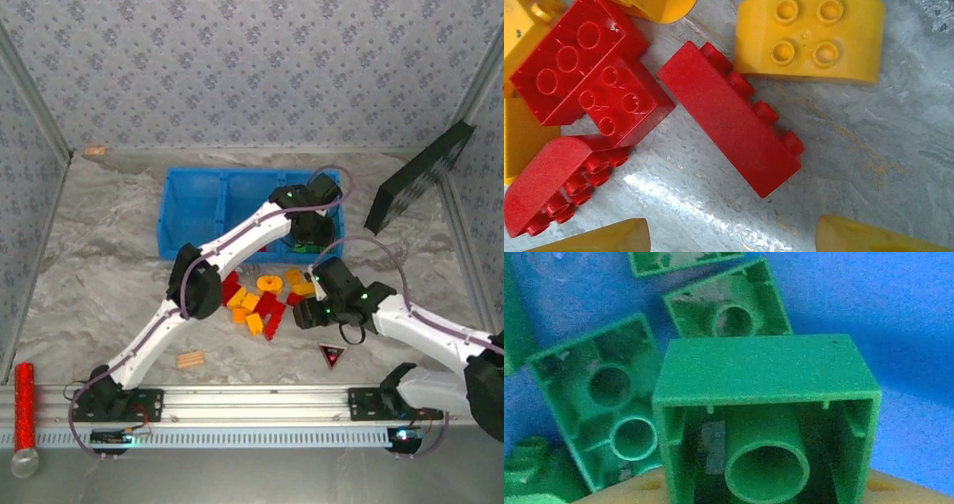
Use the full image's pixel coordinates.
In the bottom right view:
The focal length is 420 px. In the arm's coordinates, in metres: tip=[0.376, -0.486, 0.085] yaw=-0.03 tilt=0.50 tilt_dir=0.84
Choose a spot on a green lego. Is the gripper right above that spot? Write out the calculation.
Green lego: at (767, 438)
Going straight down, the gripper lands at: (762, 490)
Error right in the picture ≈ -0.008 m
Error up in the picture ≈ 0.020 m
Picture right, in the arm's axes = (cos(yaw), sin(yaw)) = (cos(-0.03), sin(-0.03)) = (1.000, -0.030)
Picture up, in the arm's axes = (-sin(yaw), cos(yaw)) = (0.030, 1.000)
Move = error right × picture right + error up × picture up = -0.008 × (1.000, -0.030) + 0.020 × (0.030, 1.000) = (-0.007, 0.020) m
Target = tip + move = (0.376, -0.486) + (-0.007, 0.020) = (0.369, -0.466) m
Distance to move = √((-0.007)² + 0.020²) = 0.021 m
Lined up (within 0.02 m)? 0.021 ≥ 0.02, so no
